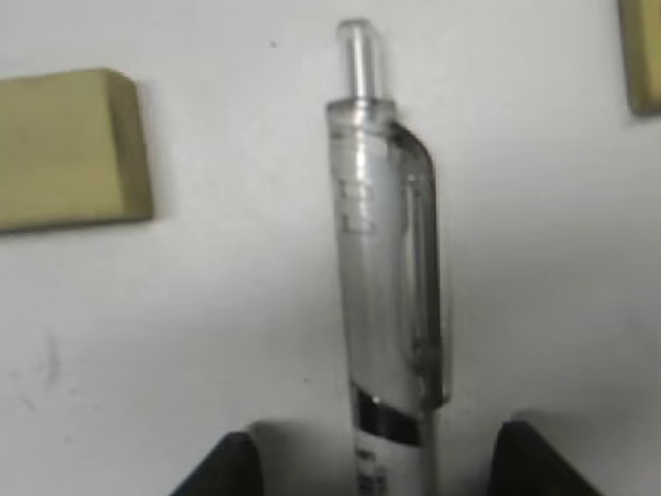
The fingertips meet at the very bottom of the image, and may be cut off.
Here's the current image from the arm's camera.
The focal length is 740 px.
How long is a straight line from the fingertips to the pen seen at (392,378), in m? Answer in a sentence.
The pen seen at (392,378) lies roughly 0.021 metres from the fingertips.

